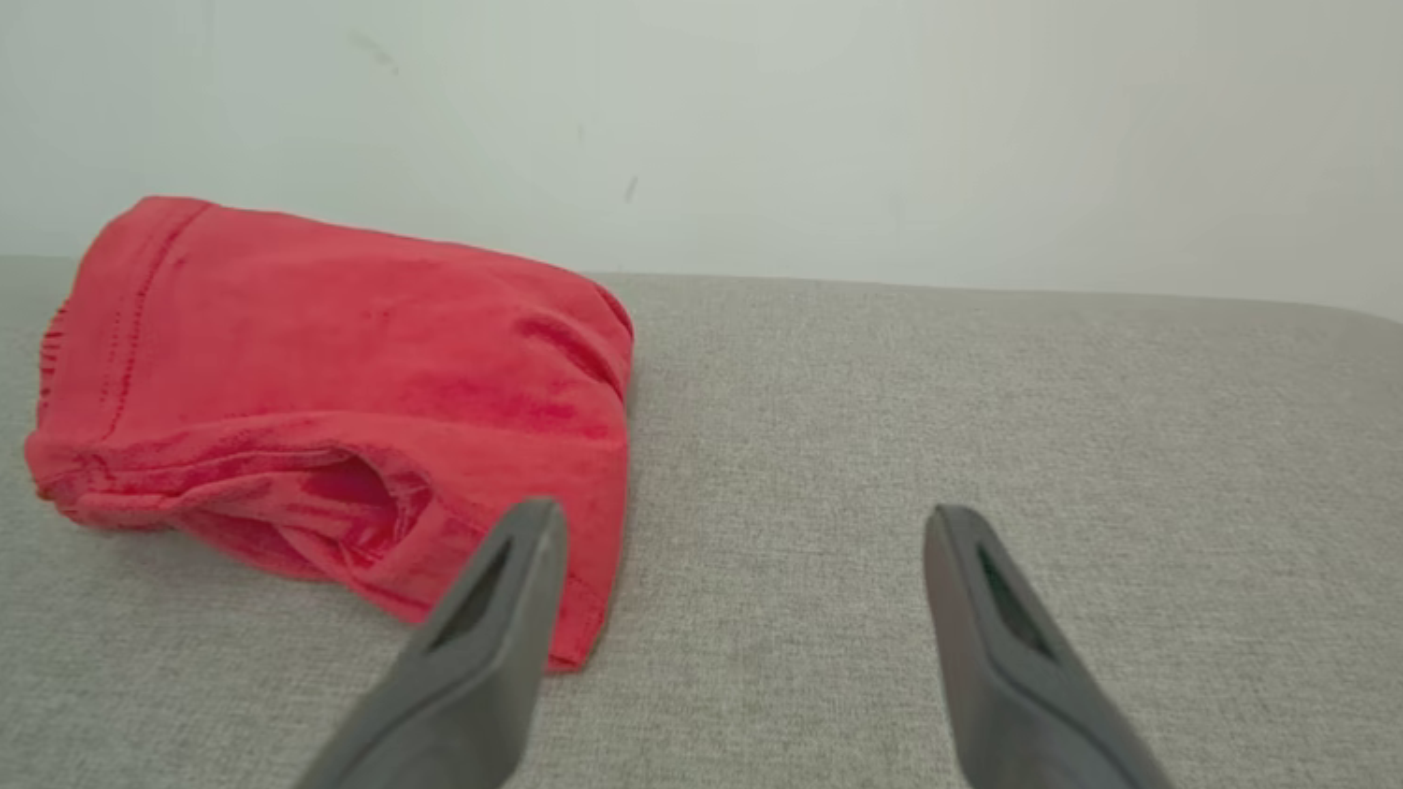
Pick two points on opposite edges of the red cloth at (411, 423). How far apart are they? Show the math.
Physical size ~ 15.3 cm
Edge pixels: (59, 315), (624, 489)
Apparent size = sqrt((624 - 59)**2 + (489 - 315)**2) = 591 px
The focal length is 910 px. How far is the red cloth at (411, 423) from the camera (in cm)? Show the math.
Distance from the camera = focal length * physical size / apparent size = 910 * 15.3 / 591 = 23.6 cm
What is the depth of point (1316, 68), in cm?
56.9
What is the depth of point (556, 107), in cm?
61.1
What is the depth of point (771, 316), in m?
0.409
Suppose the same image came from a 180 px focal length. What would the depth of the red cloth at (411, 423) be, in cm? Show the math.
Distance from the camera = focal length * physical size / apparent size = 180 * 15.3 / 591 = 4.7 cm
